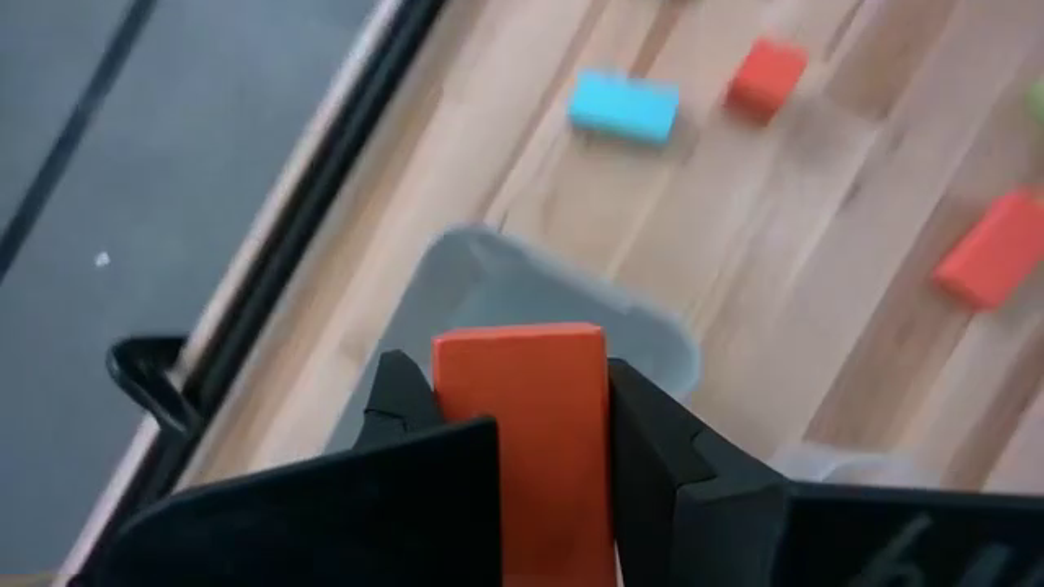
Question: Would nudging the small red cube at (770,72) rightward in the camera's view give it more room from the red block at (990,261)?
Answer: No

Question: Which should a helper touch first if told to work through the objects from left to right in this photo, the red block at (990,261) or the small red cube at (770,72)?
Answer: The small red cube

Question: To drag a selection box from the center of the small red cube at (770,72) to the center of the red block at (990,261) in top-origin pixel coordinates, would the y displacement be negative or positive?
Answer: Positive

